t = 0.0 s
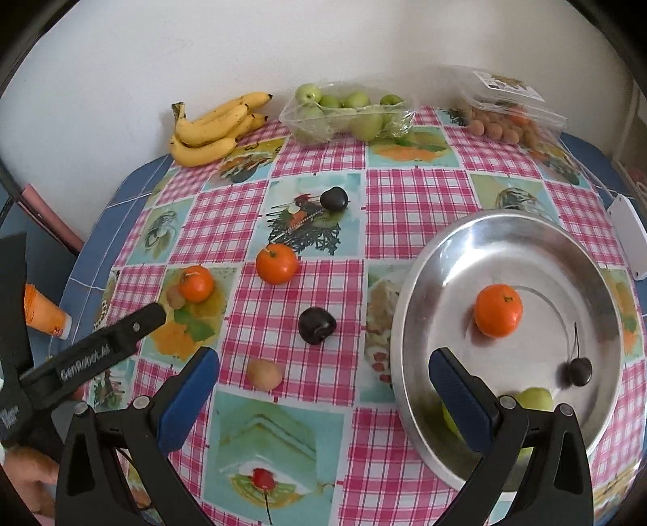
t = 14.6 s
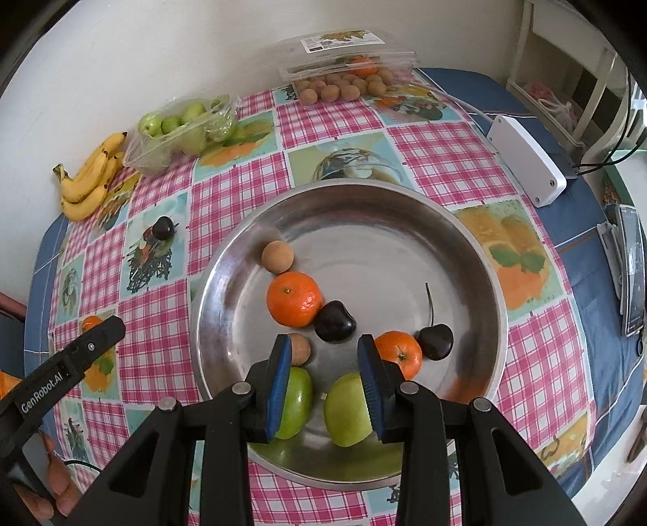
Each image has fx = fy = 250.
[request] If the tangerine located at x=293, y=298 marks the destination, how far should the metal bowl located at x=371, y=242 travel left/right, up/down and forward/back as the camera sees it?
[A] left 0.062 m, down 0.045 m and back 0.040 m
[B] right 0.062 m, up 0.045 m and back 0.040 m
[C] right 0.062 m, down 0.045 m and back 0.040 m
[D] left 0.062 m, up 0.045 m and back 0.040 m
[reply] [A]
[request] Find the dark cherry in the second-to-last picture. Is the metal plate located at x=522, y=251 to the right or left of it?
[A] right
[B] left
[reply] [A]
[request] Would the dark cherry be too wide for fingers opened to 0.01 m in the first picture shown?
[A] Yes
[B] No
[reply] [A]
